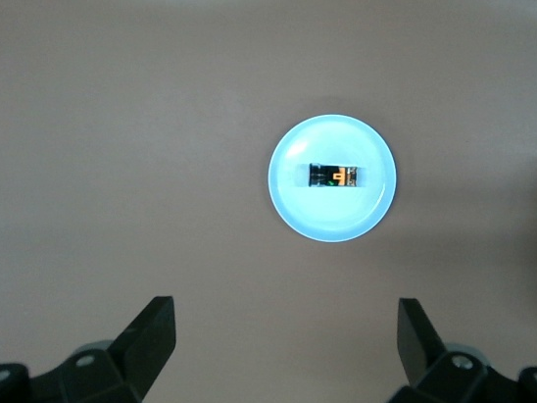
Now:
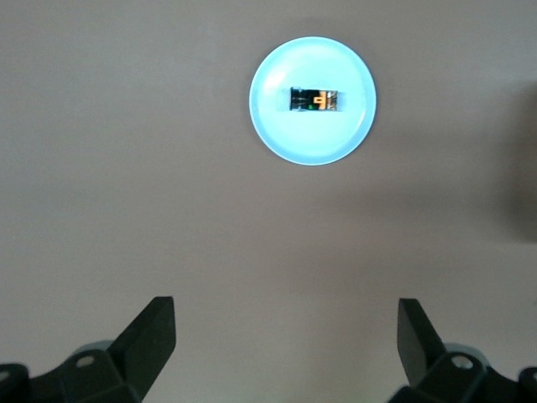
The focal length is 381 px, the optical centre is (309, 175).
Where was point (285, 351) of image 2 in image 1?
out of view
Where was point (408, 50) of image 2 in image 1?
[427, 126]
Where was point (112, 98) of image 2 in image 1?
[134, 174]
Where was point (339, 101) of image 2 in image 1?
[359, 177]
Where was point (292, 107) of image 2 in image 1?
[311, 183]
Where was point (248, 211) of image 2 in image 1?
[265, 289]
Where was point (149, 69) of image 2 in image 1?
[172, 146]
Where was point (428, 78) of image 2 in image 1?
[449, 153]
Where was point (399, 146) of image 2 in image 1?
[422, 222]
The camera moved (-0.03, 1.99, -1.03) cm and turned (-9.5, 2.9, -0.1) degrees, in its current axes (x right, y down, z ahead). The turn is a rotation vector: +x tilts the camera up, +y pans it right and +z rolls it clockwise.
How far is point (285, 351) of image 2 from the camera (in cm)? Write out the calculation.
In image 1: out of view, so can't triangulate
Depth ≈ 66.0 cm
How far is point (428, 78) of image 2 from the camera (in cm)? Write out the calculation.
In image 1: (449, 153)
Lens distortion: small
Corrected for the turn = (449, 153) rotated by (9.5, -2.9, 0.1) degrees = (431, 90)
Parallax in y = 90 - 78 = 12 px
Pixels from centre = 90 - 175 = -85 px
Depth = (focal length · move down - pixels from centre · move ahead) / parallax = (381 · 1.99 - (-85) · (-1.03)) / 12 = (758.19 - 87.55) / 12 = 670.64 / 12 = 55.9 cm
